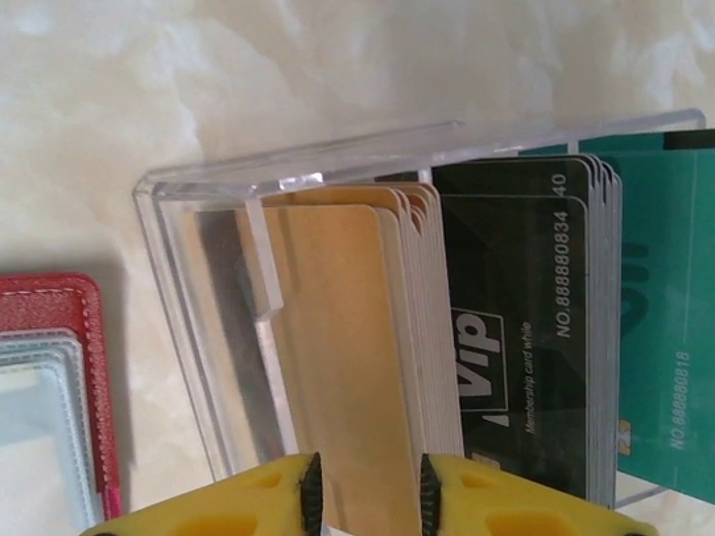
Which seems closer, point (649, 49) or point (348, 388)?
point (348, 388)

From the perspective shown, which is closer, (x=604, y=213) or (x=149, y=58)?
(x=604, y=213)

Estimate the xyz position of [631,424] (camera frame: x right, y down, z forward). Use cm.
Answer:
(7.2, 4.1, 13.3)

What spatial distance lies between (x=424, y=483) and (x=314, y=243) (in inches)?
2.05

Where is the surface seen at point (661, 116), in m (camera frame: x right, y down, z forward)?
(0.117, -0.058, 0.197)

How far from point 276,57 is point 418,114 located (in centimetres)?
4.5

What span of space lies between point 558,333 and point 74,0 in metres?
0.126

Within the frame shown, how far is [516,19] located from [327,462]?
14.2 centimetres

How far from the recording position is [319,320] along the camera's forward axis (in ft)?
0.370

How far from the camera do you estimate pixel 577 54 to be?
0.175 meters

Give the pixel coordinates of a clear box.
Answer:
[292,172]

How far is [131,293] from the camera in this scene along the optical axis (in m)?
0.131

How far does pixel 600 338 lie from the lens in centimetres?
10.7

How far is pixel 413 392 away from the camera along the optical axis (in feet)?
0.346

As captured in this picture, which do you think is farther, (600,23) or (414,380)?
(600,23)

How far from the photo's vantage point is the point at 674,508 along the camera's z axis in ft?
0.869

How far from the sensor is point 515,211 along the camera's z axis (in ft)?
0.349

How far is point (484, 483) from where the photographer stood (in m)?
0.077
